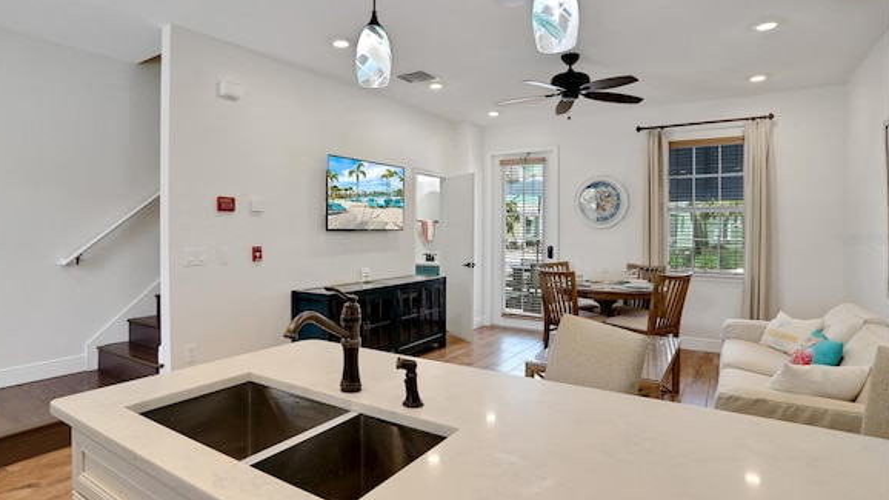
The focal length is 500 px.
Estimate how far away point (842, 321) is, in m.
3.215
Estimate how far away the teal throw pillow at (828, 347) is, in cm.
284.6
